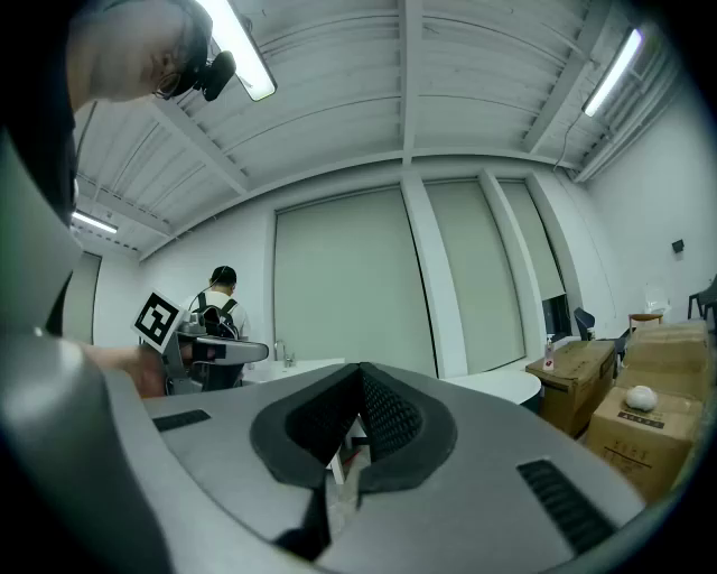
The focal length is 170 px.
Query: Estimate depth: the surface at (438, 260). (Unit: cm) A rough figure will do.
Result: 145cm
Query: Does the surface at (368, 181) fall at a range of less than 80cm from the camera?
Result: no
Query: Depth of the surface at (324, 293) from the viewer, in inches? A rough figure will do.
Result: 68in
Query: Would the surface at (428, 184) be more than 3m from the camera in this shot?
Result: no
